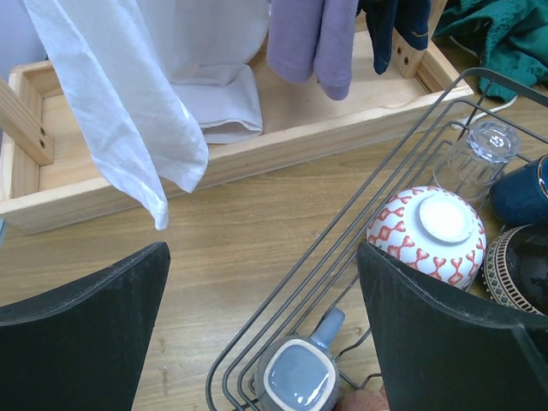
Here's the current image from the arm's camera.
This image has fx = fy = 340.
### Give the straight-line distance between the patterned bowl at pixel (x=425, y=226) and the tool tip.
The distance from the fingertips to the patterned bowl at pixel (x=425, y=226) is 0.20 m.

